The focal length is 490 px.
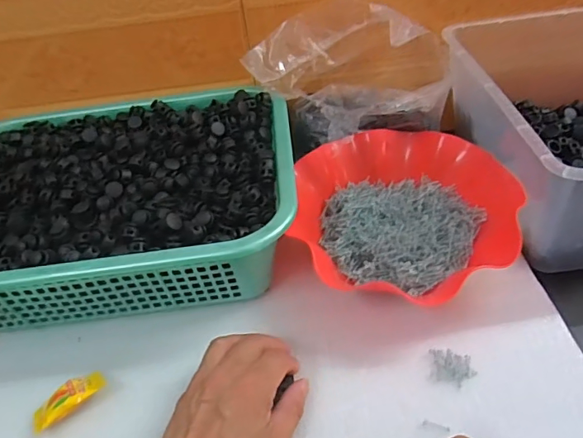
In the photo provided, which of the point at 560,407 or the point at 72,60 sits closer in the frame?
the point at 560,407

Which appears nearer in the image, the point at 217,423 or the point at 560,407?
the point at 217,423

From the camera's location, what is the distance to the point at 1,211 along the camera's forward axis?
19.46 inches

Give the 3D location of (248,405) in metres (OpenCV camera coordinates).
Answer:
(-0.029, 0.126, 0.328)

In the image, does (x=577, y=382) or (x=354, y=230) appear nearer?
(x=577, y=382)

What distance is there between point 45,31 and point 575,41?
68.8cm

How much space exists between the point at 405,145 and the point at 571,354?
0.865 ft

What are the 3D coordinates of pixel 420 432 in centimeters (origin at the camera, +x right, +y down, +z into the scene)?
(9.6, 15.8, 36.0)

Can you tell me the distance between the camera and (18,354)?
1.443 ft

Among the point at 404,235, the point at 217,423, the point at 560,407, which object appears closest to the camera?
the point at 217,423

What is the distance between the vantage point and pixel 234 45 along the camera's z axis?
570mm

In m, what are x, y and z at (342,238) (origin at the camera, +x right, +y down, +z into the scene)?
(0.050, 0.019, 0.482)

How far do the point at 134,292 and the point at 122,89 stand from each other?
0.945 feet

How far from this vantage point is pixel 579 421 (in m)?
0.35

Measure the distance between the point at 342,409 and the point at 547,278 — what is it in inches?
9.34

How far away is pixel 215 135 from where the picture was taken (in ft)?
1.75

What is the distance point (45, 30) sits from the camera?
1.808 feet

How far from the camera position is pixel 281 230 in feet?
1.29

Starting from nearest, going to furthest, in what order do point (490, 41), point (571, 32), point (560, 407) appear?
point (560, 407), point (571, 32), point (490, 41)

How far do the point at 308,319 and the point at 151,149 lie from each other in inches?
9.94

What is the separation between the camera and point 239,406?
1.067 feet

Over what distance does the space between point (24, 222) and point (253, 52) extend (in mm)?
303

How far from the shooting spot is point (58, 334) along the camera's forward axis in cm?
45.9
